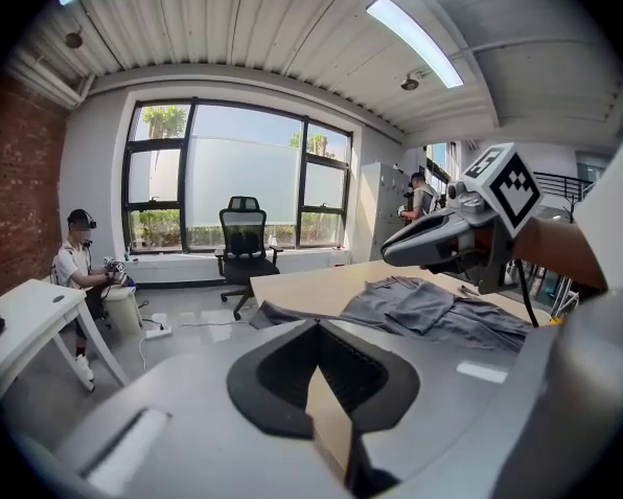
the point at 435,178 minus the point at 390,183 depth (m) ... 1.87
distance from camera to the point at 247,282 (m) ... 1.34
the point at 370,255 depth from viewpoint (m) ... 2.37
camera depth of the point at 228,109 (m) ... 1.62
